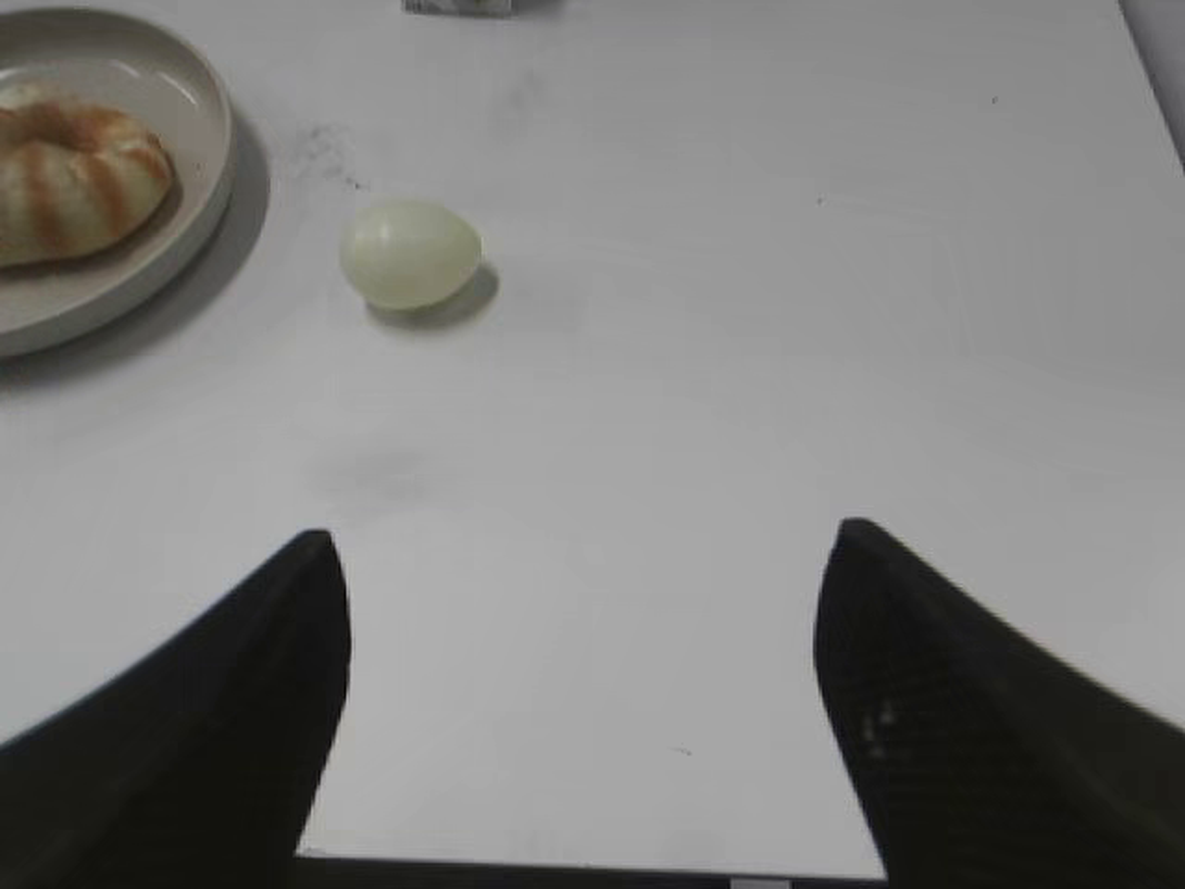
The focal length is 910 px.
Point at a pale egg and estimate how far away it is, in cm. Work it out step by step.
Pixel: (411, 250)
Edge pixels: (341, 255), (480, 255)
Apparent size = 480 − 341 = 139 px
Real size ≈ 5.8 cm
Depth = focal length × real size ÷ apparent size = 910 × 5.8 ÷ 139 = 38.0 cm
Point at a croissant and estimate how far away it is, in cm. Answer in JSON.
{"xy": [74, 178], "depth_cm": 39.5}
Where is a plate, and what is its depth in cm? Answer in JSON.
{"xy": [195, 130], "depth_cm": 46.2}
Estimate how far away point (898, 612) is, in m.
0.095
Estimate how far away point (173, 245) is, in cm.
39.0
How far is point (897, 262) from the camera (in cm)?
43.2
